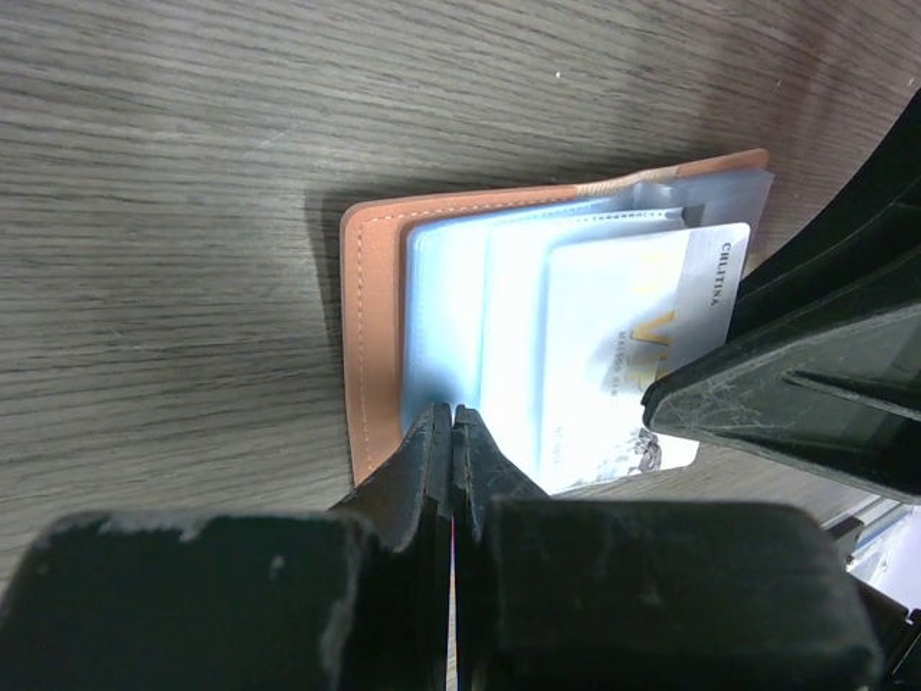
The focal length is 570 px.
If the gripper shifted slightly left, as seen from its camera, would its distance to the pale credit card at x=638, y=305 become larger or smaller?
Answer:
Larger
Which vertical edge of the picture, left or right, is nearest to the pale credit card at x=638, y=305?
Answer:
Right
